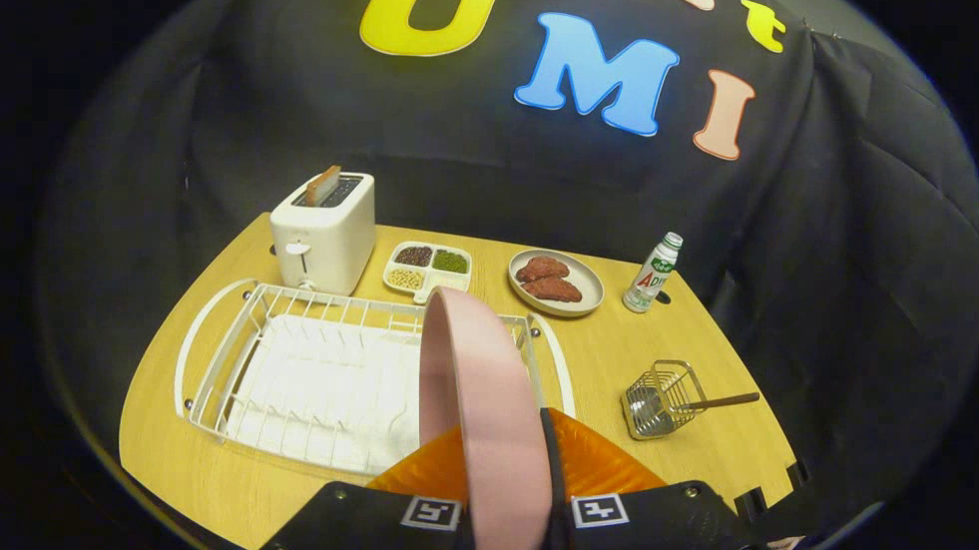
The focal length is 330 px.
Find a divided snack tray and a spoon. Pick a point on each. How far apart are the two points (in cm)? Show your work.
Divided snack tray: at (428, 270), depth ≈ 58.8 cm
Spoon: at (726, 401), depth ≈ 32.7 cm
Offset across the image ≈ 47.1 cm
Depth offset = 58.8 - 32.7 = 26.1 cm
Total distance = sqrt(offset across the image^2 + depth offset^2) = sqrt(47.1^2 + 26.1^2) = 53.8 cm
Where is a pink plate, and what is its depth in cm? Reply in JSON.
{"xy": [481, 412], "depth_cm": 8.7}
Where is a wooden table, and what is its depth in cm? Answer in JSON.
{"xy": [721, 362], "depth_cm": 56.7}
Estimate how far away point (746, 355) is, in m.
0.836
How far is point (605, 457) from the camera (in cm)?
9.1
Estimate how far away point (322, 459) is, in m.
0.263
